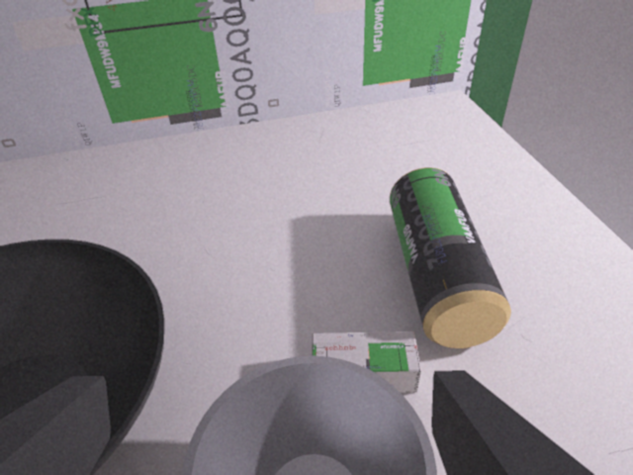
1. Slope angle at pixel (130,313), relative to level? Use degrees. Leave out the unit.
43
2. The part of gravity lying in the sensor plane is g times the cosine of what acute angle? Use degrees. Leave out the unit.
42
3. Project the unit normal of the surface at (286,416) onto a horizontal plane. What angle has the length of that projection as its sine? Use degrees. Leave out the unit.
59
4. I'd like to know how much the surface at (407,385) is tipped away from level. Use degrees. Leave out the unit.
90
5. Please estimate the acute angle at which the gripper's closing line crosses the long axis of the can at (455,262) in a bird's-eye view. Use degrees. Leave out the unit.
88
